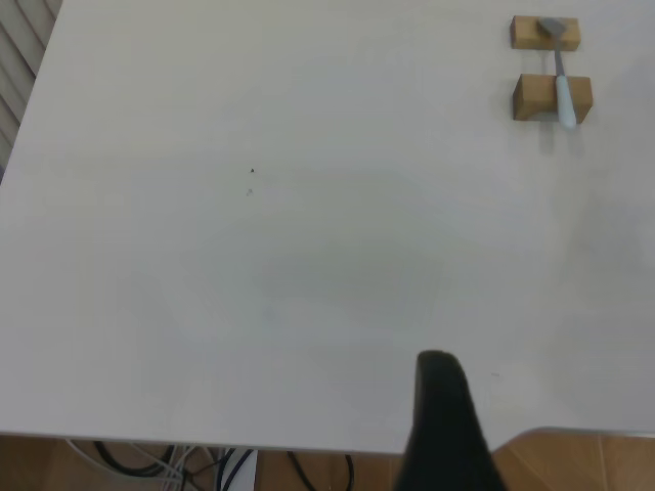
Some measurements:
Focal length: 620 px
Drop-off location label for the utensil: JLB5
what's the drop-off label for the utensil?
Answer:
JLB5
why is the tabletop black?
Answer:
The tabletop isn't black, it's white or light grey.
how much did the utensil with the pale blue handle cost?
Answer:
Can't tell from the photo.
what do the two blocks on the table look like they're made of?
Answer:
They look like they're made of wood.
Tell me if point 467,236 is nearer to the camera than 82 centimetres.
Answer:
Yes.
